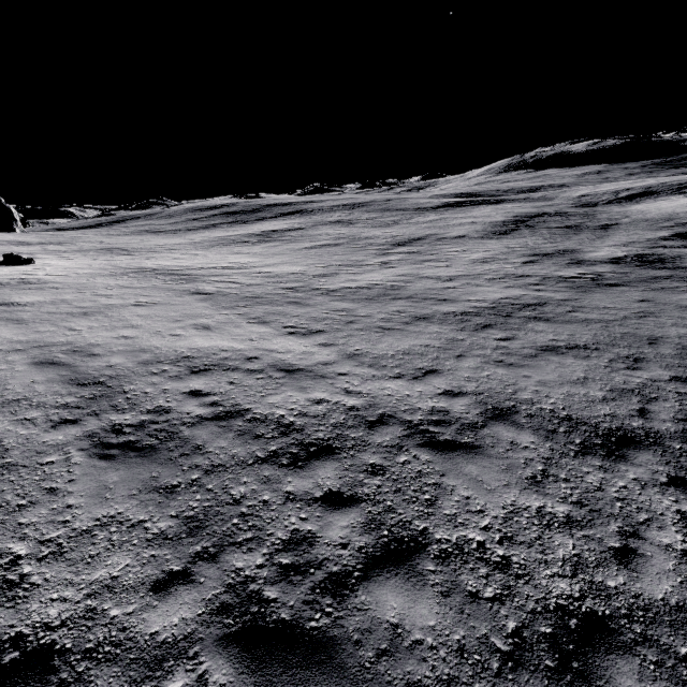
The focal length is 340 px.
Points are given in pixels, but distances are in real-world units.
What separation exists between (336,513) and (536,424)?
4.69 metres

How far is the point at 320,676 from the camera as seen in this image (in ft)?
11.3

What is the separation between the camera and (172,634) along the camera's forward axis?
3.66 m

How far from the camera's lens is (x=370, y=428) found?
6.89m

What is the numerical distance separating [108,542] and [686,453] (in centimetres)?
963

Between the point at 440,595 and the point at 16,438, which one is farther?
the point at 16,438

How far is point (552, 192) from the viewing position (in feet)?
185

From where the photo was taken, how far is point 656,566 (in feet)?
14.8

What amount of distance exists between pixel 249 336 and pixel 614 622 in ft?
32.3

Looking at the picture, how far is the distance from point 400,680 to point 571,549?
289 cm

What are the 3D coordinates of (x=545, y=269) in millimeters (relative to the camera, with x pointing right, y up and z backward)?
(10787, 3920, -18312)

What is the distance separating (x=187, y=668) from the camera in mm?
3438

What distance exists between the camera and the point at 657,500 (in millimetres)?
5465

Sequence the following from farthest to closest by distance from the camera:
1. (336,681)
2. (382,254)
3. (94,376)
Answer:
(382,254) → (94,376) → (336,681)

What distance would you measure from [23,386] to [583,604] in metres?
10.5

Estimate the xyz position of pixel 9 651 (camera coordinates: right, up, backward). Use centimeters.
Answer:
(-332, -305, -341)

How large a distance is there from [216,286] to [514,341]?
13695 mm

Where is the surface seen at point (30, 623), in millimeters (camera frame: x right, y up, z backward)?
(-3299, -2948, -3621)

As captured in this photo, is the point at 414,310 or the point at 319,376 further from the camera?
the point at 414,310

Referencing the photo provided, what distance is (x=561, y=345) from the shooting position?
1042 centimetres

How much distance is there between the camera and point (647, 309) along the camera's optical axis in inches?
500

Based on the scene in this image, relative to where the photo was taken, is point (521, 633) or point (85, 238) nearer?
point (521, 633)

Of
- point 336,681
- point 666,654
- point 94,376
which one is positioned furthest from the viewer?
point 94,376
